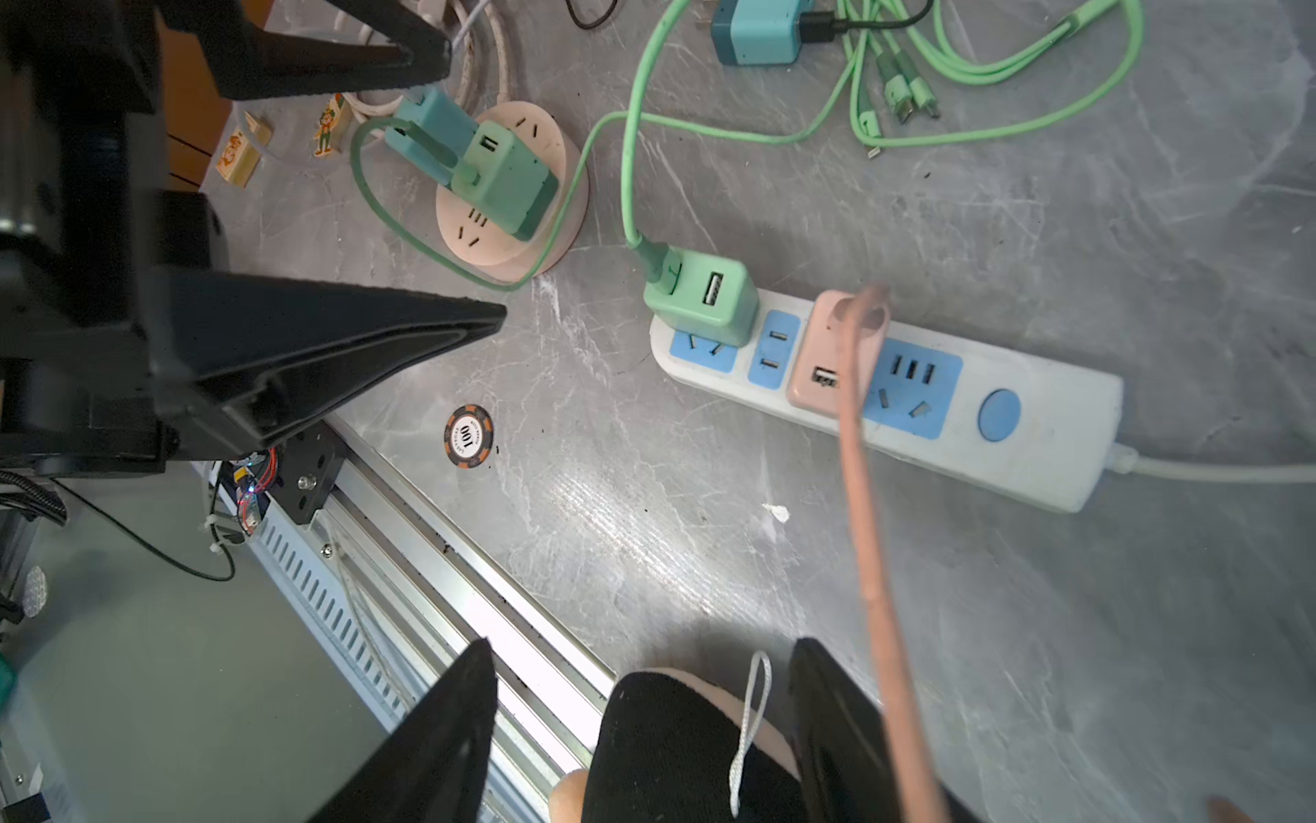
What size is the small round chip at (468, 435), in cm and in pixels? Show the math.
Real size ≈ 4.1 cm
Edge pixels: (468, 404), (468, 468)
Apparent size = 468 - 404 = 64 px
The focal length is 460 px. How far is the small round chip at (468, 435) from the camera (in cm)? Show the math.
Depth = focal length · real size / apparent size = 460 · 4.1 / 64 = 29.5 cm
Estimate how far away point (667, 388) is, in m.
0.265
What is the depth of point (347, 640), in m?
0.337
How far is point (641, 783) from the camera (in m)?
0.172
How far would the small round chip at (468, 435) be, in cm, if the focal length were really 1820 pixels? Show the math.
Depth = focal length · real size / apparent size = 1820 · 4.1 / 64 = 116.6 cm
